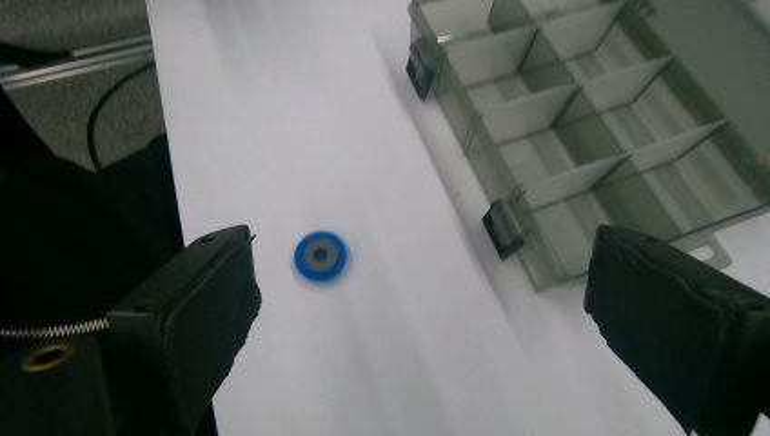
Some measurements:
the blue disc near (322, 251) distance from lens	219 mm
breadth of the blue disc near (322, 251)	28 mm
